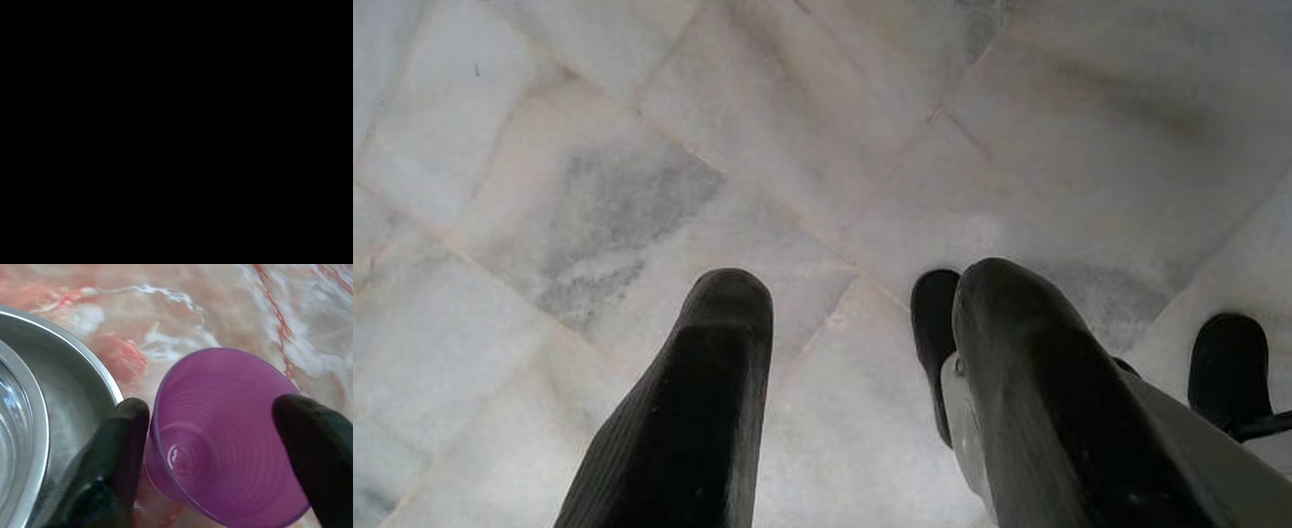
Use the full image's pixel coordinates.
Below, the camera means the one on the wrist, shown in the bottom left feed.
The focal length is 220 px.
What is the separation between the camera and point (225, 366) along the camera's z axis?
0.121m

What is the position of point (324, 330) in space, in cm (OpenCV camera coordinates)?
(19.5, -8.5, 28.7)

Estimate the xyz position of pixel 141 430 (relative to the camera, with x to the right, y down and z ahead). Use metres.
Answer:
(-0.012, 0.013, 0.081)

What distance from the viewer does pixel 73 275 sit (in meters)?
0.207

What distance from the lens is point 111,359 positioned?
0.179 meters

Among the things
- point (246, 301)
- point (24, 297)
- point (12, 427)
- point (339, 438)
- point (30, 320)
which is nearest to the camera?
point (339, 438)

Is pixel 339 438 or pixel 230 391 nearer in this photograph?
pixel 339 438

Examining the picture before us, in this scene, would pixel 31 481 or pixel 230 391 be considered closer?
pixel 31 481

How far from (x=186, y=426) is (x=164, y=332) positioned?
0.098 m

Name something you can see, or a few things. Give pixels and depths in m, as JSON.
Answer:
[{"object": "purple plastic cup", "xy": [226, 445], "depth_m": 0.147}]

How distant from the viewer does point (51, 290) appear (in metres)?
0.192

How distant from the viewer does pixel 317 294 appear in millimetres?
323

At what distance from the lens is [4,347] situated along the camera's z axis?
109 mm

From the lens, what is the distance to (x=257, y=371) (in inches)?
4.61

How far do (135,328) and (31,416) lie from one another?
12.5 cm

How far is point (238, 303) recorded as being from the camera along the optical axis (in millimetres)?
260

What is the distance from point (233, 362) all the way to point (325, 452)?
65 mm

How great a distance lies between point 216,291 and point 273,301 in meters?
0.082
